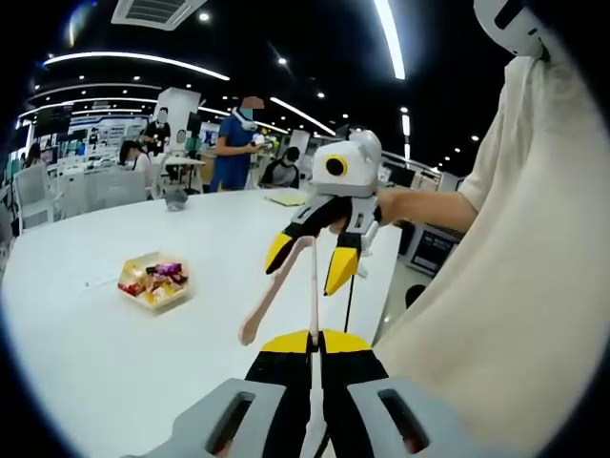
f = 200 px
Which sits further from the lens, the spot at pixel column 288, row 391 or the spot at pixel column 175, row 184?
spot at pixel column 175, row 184
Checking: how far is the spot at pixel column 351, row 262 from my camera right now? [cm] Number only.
18.7
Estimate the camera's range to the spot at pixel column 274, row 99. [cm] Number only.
426.5
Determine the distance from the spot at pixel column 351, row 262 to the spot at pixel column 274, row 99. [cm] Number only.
545.0
